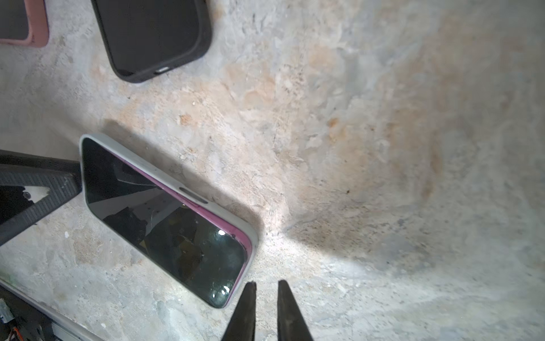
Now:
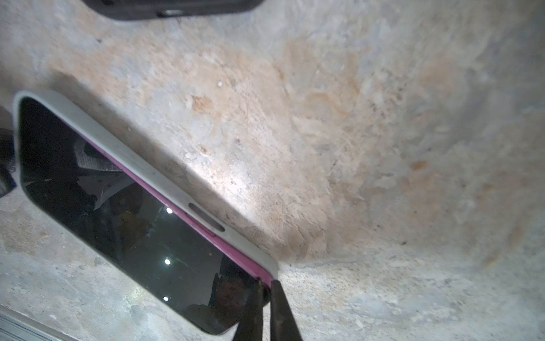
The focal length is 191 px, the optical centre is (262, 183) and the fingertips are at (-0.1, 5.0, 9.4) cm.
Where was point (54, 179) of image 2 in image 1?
[111, 198]
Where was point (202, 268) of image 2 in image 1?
[197, 239]
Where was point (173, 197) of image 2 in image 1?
[168, 183]
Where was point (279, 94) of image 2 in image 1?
[228, 99]
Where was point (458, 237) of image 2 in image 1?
[389, 175]
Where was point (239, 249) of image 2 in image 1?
[218, 214]
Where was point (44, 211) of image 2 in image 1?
[100, 222]
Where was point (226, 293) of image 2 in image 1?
[221, 264]
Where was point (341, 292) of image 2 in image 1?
[314, 254]
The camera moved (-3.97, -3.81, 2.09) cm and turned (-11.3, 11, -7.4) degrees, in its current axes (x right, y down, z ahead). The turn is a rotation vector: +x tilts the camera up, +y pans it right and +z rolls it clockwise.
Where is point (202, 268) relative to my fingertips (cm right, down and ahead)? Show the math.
Match in image 1: (197, 239)
Lens distortion: small
Corrected for the turn = (197, 239) rotated by (11.3, -11, 7.4) degrees = (151, 191)
Shift in y = 191 - 268 = -77 px
Pixels from centre = 191 - 183 = 8 px
Depth = (focal length * move down - pixels from centre * move ahead) / shift = (191 * (-3.81) - 8 * 2.09) / (-77) = (-727.71 - 16.72) / (-77) = -744.43 / (-77) = 9.7 cm
Right of the camera: about -3.0 cm
Down from the camera: about 4.0 cm
From the fingertips = (right, down, depth) - fingertips = (-3.0, 4.0, 9.7) - (-0.1, 5.0, 9.4) = (-2.9, -1.0, 0.3) cm
Would the fingertips close on that exact spot? maybe
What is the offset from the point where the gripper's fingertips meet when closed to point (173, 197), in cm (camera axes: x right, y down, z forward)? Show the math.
Match in image 1: (168, 183)
Lens distortion: small
Corrected for the turn = (168, 183) rotated by (11.3, -11, 7.4) degrees = (117, 126)
Shift in y = 126 - 197 = -71 px
Pixels from centre = 126 - 183 = -57 px
Depth = (focal length * move down - pixels from centre * move ahead) / shift = (191 * (-3.81) - (-57) * 2.09) / (-71) = (-727.71 - (-119.13)) / (-71) = -608.58 / (-71) = 8.6 cm
Right of the camera = (x - centre x) * depth / focal length = (173 - 262) * 8.6 / 191 = -4.0 cm
Down from the camera = (y - centre y) * depth / focal length = (197 - 183) * 8.6 / 191 = 0.6 cm
From the fingertips = (right, down, depth) - fingertips = (-4.0, 0.6, 8.6) - (-0.1, 5.0, 9.4) = (-3.9, -4.4, -0.8) cm
Would the fingertips close on that exact spot? no
